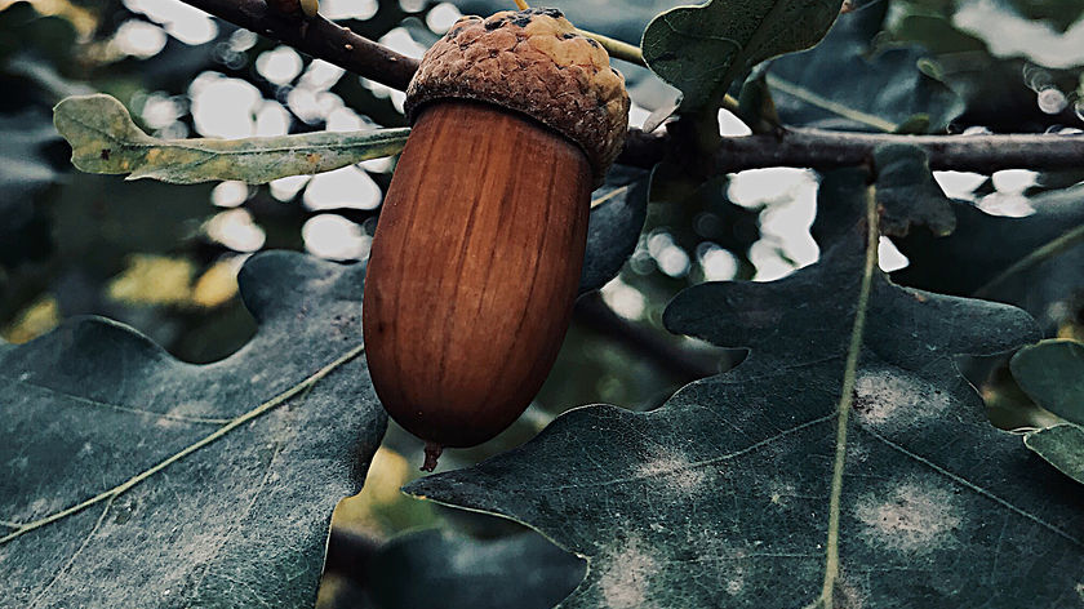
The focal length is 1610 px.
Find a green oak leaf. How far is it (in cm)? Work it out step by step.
Pixel: (207, 158)
Edge pixels: (65, 138), (395, 154)
Size in the image = sqrt((395 - 65)**2 + (154 - 138)**2) = 330 px
Real size ~ 2.2 cm
Distance = focal length * real size / size in the image = 1610 * 2.2 / 330 = 10.7 cm
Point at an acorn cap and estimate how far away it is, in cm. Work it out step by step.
Pixel: (531, 76)
Edge pixels: (434, 45), (627, 110)
Size in the image = sqrt((627 - 434)**2 + (110 - 45)**2) = 204 px
Real size ~ 1.5 cm
Distance = focal length * real size / size in the image = 1610 * 1.5 / 204 = 11.8 cm
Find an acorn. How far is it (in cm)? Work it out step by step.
Pixel: (488, 221)
Edge pixels: (425, 465), (545, 9)
Size in the image = sqrt((545 - 425)**2 + (465 - 9)**2) = 472 px
Real size ~ 3.3 cm
Distance = focal length * real size / size in the image = 1610 * 3.3 / 472 = 11.3 cm
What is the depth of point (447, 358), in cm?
10.6
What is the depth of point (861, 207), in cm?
13.6
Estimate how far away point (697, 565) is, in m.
0.098
